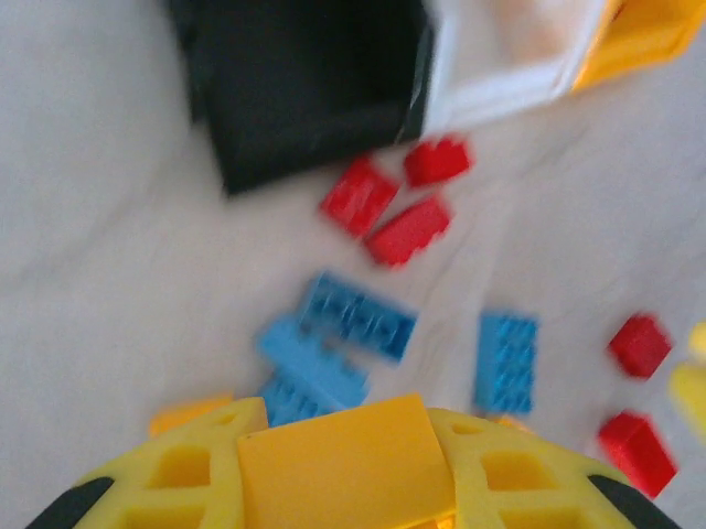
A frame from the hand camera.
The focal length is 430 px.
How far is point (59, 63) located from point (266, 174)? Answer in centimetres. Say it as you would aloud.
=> thirteen centimetres
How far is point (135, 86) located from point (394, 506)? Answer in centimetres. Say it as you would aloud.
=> twenty-five centimetres
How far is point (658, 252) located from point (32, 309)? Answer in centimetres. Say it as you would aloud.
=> forty-three centimetres
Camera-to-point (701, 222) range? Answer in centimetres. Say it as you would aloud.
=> thirty-six centimetres
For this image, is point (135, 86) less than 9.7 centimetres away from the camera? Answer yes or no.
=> no
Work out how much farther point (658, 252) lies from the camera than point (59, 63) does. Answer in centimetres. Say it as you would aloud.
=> twelve centimetres
